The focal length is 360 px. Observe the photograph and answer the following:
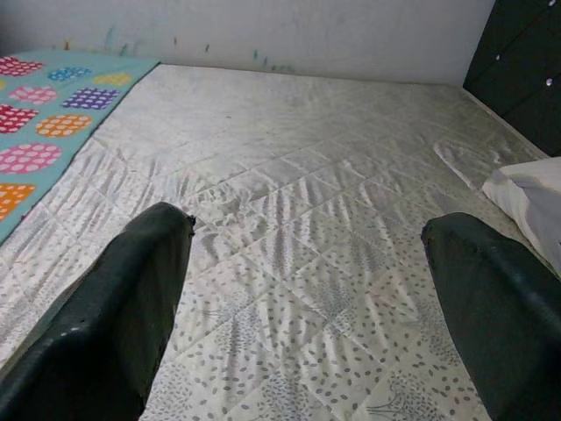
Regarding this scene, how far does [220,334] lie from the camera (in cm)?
47.2

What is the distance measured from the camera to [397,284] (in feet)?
1.880

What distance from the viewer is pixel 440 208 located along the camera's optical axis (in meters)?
0.755

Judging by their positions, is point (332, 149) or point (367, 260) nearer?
point (367, 260)

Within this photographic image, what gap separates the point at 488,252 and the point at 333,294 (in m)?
0.485

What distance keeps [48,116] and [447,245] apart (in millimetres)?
1060

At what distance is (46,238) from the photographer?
58.1 cm

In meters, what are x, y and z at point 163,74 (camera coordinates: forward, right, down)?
(1.202, -0.401, -0.442)

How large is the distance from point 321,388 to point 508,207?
558 millimetres

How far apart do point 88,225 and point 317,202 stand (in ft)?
1.384

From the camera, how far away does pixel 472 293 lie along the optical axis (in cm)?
7.9

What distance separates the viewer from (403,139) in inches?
39.17

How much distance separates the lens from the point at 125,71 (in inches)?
46.55

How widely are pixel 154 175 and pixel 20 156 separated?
294 millimetres

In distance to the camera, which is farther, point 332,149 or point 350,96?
point 350,96

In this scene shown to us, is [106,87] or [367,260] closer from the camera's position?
[367,260]

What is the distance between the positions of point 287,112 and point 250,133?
184 mm

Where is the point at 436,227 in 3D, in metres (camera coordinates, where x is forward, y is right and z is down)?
(0.098, 0.042, 0.006)

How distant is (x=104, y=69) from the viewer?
1.176 m

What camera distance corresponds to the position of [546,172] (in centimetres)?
69.2

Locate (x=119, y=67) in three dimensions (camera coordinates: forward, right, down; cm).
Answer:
(120.4, -55.0, -46.9)

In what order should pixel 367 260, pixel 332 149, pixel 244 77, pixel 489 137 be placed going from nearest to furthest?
pixel 367 260 < pixel 332 149 < pixel 489 137 < pixel 244 77

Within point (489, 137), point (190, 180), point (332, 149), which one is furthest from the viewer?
point (489, 137)
